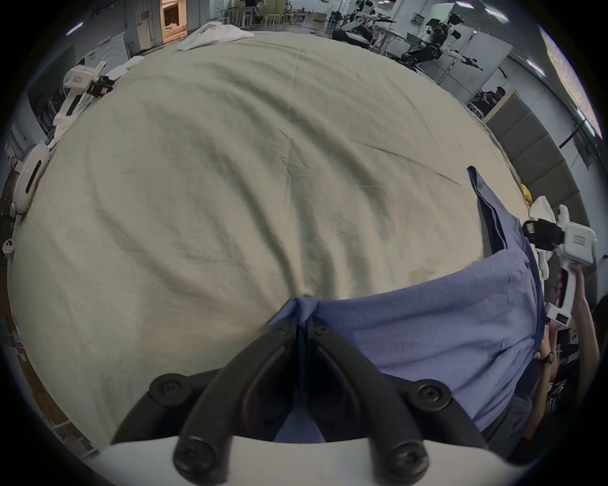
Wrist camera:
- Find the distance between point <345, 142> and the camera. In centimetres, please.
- 14.3 cm
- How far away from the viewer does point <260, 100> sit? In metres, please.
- 0.143 m
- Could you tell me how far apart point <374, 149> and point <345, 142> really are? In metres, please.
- 0.033 m
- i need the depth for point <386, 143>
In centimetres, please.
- 16.0 cm
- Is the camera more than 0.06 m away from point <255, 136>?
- yes
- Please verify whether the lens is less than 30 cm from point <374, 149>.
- yes
